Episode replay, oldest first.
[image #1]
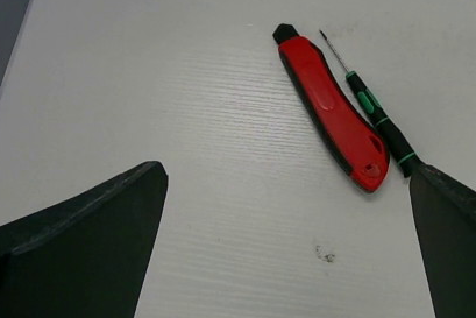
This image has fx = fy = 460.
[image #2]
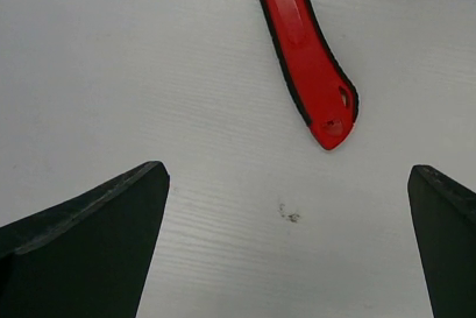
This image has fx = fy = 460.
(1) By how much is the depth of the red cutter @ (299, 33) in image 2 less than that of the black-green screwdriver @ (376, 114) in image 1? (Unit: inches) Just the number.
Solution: 2.8
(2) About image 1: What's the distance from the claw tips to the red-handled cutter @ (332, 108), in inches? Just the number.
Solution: 7.9
